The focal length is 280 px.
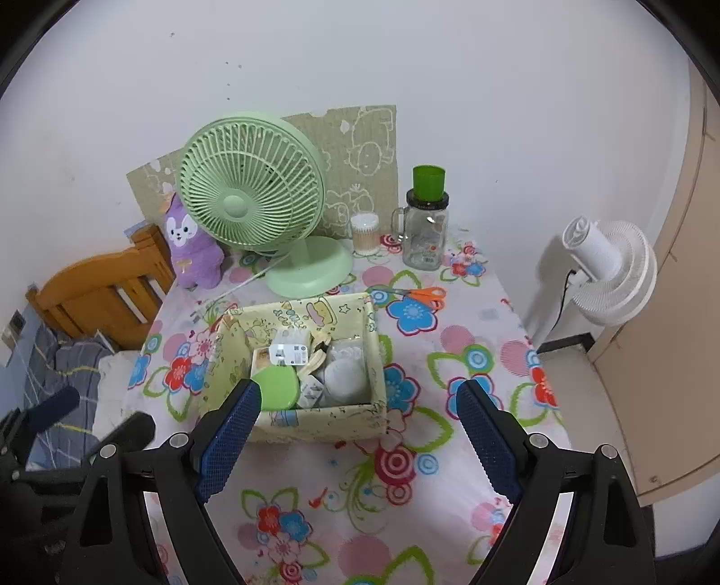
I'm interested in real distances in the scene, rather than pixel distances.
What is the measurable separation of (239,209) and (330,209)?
0.279 meters

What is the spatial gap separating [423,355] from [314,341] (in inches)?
6.03

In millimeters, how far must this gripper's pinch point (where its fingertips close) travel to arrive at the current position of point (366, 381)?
184

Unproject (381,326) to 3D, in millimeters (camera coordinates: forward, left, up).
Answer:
(425, -36, -29)

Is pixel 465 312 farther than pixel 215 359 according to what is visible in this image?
Yes

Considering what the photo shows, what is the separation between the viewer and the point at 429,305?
0.446 m

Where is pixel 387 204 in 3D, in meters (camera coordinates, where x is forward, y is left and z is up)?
(0.557, -0.062, 0.220)

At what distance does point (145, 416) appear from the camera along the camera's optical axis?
4.12 inches

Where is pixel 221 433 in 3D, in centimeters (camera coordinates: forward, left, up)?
(7.7, 4.5, -4.1)

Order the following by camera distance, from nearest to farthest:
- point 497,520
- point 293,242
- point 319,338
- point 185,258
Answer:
point 497,520, point 319,338, point 293,242, point 185,258

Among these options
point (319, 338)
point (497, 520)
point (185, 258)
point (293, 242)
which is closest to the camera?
point (497, 520)

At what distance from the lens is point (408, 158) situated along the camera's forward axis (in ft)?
1.585

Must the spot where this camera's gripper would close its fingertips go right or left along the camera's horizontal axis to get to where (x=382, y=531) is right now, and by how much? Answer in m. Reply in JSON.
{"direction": "right", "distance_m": 0.026}

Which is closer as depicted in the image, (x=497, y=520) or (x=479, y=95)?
(x=497, y=520)

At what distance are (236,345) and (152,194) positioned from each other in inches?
17.58

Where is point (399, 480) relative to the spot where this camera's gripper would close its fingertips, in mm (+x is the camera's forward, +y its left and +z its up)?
(141, -46, -161)

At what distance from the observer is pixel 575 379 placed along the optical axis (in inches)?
39.65

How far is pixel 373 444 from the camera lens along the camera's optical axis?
305mm

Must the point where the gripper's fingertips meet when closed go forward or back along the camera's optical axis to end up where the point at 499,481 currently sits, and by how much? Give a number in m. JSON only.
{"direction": "back", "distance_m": 0.061}

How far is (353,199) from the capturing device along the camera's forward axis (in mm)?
544

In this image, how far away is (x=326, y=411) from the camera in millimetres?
241

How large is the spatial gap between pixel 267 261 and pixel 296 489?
0.454m

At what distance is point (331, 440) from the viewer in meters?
0.296

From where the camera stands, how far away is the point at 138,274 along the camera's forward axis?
22.34 inches

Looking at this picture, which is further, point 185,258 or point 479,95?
point 185,258

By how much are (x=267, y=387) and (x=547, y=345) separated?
1.298 m

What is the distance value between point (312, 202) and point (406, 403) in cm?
28.3
